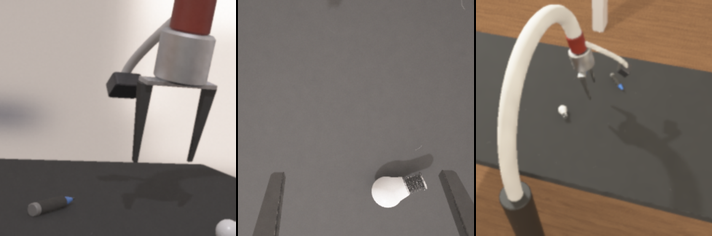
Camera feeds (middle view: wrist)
Question: Report the depth value at the bulb at x=395, y=189. Roughly is fine.
Answer: It's roughly 22 cm from the lens.

Question: Report the depth value at point x=356, y=205. Roughly is fine.
Answer: It's roughly 26 cm from the lens.

Question: Report the depth value at point x=448, y=158. Roughly is fine.
Answer: It's roughly 23 cm from the lens.

Question: Report the depth value at point x=457, y=121. Roughly is fine.
Answer: It's roughly 21 cm from the lens.

Question: Report the depth value at point x=374, y=47. Roughly is fine.
Answer: It's roughly 17 cm from the lens.

